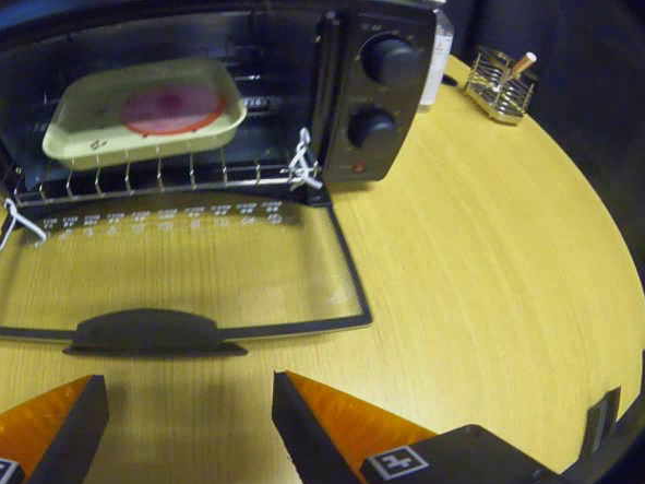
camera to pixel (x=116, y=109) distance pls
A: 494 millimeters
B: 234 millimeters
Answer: B
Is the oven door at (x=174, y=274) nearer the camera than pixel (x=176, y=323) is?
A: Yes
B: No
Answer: B
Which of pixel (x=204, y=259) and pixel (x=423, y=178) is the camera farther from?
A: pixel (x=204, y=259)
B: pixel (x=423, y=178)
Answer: B
